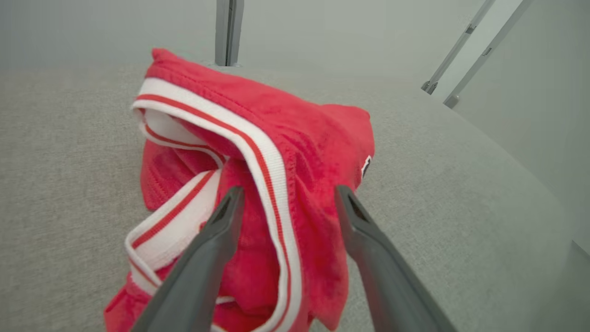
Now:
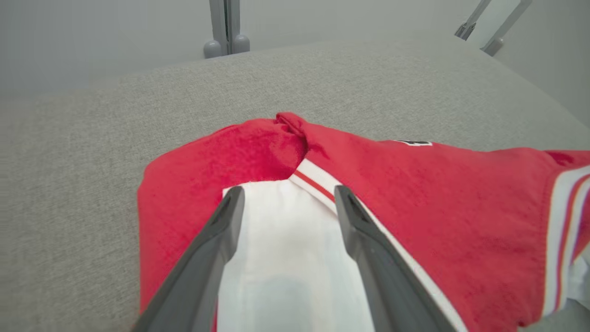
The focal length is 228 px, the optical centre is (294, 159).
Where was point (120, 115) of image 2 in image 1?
[138, 81]
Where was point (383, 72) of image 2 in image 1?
[339, 90]
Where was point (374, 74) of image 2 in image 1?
[332, 90]
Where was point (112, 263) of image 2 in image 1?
[119, 150]
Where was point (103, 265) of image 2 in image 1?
[113, 151]
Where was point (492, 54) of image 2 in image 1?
[451, 107]
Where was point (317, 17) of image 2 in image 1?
[302, 59]
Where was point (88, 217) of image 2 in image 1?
[107, 126]
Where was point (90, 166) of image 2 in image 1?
[112, 102]
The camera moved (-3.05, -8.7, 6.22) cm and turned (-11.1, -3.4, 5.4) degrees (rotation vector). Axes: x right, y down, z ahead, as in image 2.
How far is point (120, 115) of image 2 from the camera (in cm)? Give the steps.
In image 1: (138, 81)
Lens distortion: small
Without the rotation = (138, 81) rotated by (11.1, 3.4, -5.4) degrees = (136, 48)
Shift in y = 48 - 115 = -67 px
Pixels from centre = 48 - 159 = -111 px
Depth = (focal length × move down - pixels from centre × move ahead) / shift = (228 × (-8.7) - (-111) × 6.22) / (-67) = (-1983.6 - (-690.42)) / (-67) = -1293.18 / (-67) = 19.3 cm
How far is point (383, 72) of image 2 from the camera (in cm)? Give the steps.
In image 1: (339, 90)
Lens distortion: small
Without the rotation = (339, 90) rotated by (11.1, 3.4, -5.4) degrees = (348, 32)
Shift in y = 32 - 72 = -40 px
Pixels from centre = 32 - 159 = -127 px
Depth = (focal length × move down - pixels from centre × move ahead) / shift = (228 × (-8.7) - (-127) × 6.22) / (-40) = (-1983.6 - (-789.94)) / (-40) = -1193.66 / (-40) = 29.8 cm
